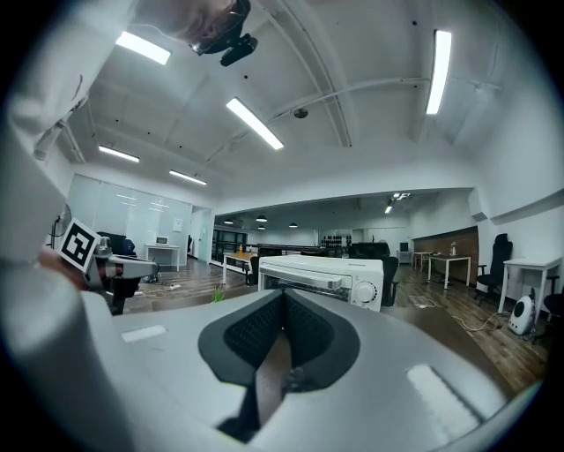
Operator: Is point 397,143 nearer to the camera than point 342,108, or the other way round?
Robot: Point 342,108
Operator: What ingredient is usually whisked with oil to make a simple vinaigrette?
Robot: Vinegar
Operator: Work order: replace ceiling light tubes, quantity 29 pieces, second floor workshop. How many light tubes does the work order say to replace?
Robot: The work order says to replace 29 pieces.
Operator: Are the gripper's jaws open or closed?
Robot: The gripper's jaws look closed, with their tips together.
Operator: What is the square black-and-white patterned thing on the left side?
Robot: It is a printed fiducial marker, like a simple QR code.
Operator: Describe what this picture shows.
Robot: A fisheye view over a gripper's dark jaws shows a white appliance with a dial in a large room with wood-look flooring, desks, chairs and long ceiling lights.
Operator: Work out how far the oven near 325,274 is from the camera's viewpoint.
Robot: 0.34 meters
